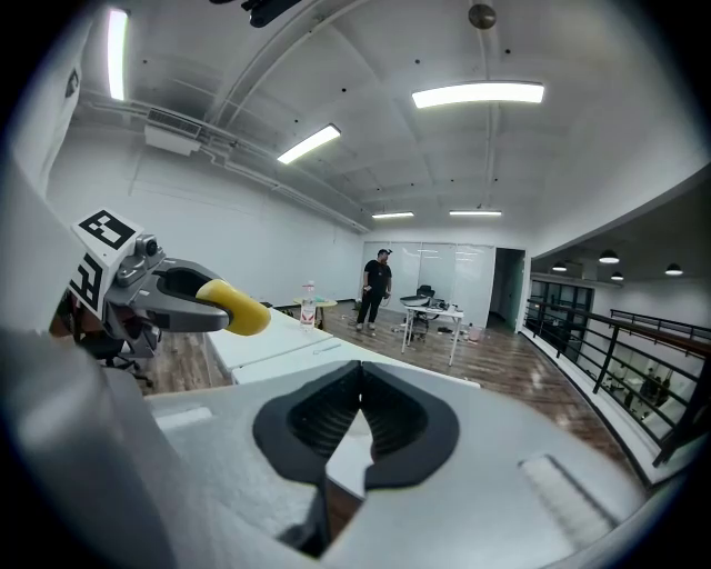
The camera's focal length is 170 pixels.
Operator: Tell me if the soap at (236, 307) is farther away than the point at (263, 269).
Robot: nope
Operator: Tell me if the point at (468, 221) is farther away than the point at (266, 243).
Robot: yep
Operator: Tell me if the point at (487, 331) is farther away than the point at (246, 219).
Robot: yep
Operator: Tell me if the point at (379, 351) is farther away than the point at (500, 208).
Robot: nope
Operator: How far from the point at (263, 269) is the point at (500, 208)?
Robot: approximately 6.36 meters
